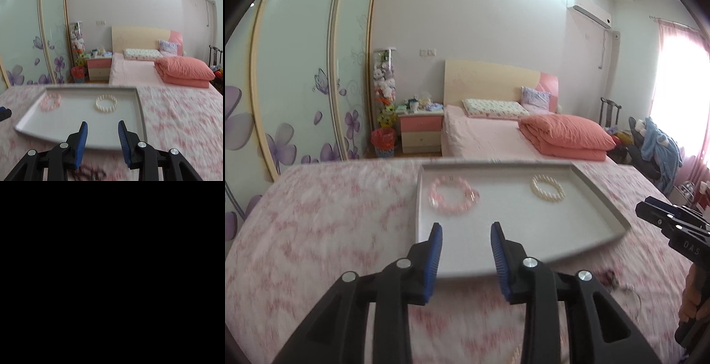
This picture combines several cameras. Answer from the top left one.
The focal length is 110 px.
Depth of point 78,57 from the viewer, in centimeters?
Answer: about 203.0 cm
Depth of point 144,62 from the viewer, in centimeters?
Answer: about 158.9 cm
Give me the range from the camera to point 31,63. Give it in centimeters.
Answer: about 106.4 cm
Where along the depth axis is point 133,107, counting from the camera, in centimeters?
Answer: about 30.1 cm
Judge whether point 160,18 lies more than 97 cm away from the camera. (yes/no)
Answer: yes
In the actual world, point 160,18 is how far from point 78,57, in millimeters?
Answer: about 1855 mm
